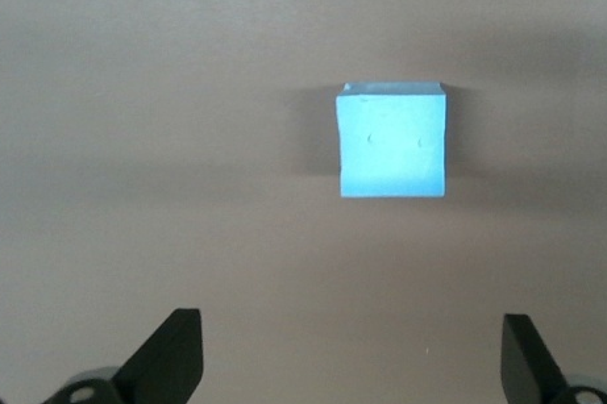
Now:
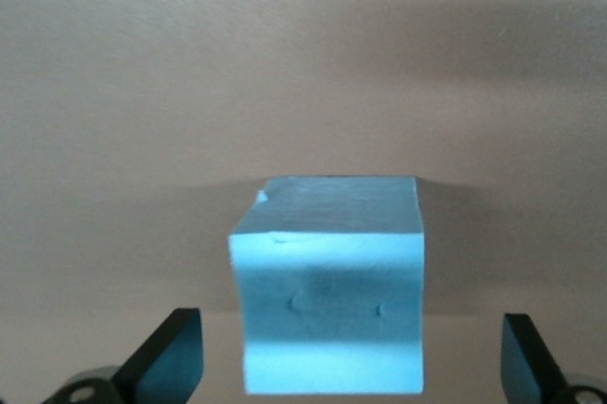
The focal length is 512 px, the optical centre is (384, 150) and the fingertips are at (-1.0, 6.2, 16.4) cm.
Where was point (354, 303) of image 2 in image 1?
[406, 138]
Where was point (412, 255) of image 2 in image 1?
[439, 108]
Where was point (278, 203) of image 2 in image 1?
[358, 89]
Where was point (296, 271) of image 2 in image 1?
[373, 118]
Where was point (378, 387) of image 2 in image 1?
[418, 192]
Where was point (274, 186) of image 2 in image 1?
[352, 84]
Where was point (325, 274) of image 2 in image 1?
[389, 120]
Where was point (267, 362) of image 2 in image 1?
[354, 177]
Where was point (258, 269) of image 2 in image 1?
[351, 116]
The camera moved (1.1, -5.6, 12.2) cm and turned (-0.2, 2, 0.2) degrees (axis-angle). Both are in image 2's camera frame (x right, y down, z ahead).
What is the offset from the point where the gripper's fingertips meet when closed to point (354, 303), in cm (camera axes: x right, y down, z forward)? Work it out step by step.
In image 1: (406, 138)
Lens distortion: small
Without the rotation = (406, 138) rotated by (0.2, -2, -0.2) degrees = (388, 136)
Disparity in y = 136 − 303 = -167 px
Pixels from centre = 136 − 150 = -14 px
Depth = (focal length × move down − pixels from centre × move ahead) ÷ disparity = (512 × (-5.6) − (-14) × 12.2) ÷ (-167) = (-2867.2 − (-170.8)) ÷ (-167) = -2696.4 ÷ (-167) = 16.1 cm
Right of the camera = (x − centre x) × depth ÷ focal length = (354 − 384) × 16.1 ÷ 512 = -0.9 cm
Down from the camera = (y − centre y) × depth ÷ focal length = (303 − 150) × 16.1 ÷ 512 = 4.8 cm
Offset = (right, down, depth) − fingertips = (-0.9, 4.8, 16.1) − (-1.0, 6.2, 16.4) = (0.1, -1.4, -0.3) cm
Between the fingers? maybe
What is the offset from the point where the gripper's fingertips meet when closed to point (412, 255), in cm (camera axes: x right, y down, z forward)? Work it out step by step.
In image 1: (439, 108)
Lens distortion: small
Without the rotation = (439, 108) rotated by (0.2, -2, -0.2) degrees = (421, 106)
Disparity in y = 106 − 255 = -149 px
Pixels from centre = 106 − 150 = -44 px
Depth = (focal length × move down − pixels from centre × move ahead) ÷ disparity = (512 × (-5.6) − (-44) × 12.2) ÷ (-149) = (-2867.2 − (-536.8)) ÷ (-149) = -2330.4 ÷ (-149) = 15.6 cm
Right of the camera = (x − centre x) × depth ÷ focal length = (412 − 384) × 15.6 ÷ 512 = 0.9 cm
Down from the camera = (y − centre y) × depth ÷ focal length = (255 − 150) × 15.6 ÷ 512 = 3.2 cm
Offset = (right, down, depth) − fingertips = (0.9, 3.2, 15.6) − (-1.0, 6.2, 16.4) = (1.9, -3.0, -0.8) cm
Between the fingers? no
